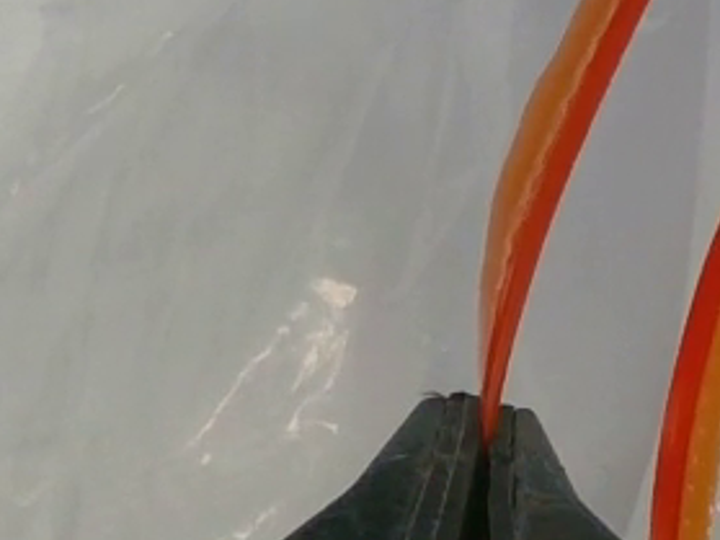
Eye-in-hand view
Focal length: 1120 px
**Question:** How big is the depth gap between the spot at pixel [360, 76] and the spot at pixel [336, 518], in centimetres? No need to be exact.
**Answer:** ~28 cm

**Question:** Distance of the bag seen at [192, 264] from the lens, in centimetres? No need to be exact.
**Answer:** ~36 cm

**Question:** Less than 90 cm from the camera: is that where the spot at pixel [184, 81] is?
**Answer:** Yes

**Question:** Work out how far the spot at pixel [605, 138] is from the camera's viewpoint. [centimetres] No need to be exact.
**Answer:** ~38 cm

**Question:** What's the distance from my viewpoint to the spot at pixel [352, 238], in centimetres? No need to be exact.
**Answer:** ~37 cm

**Question:** Could you estimate how far the spot at pixel [161, 19] is from the camera, in centimetres? No need to be exact.
**Answer:** ~39 cm

**Question:** What's the depth of the spot at pixel [135, 399] in this frame, in centimetres? No need to be exact.
**Answer:** ~35 cm

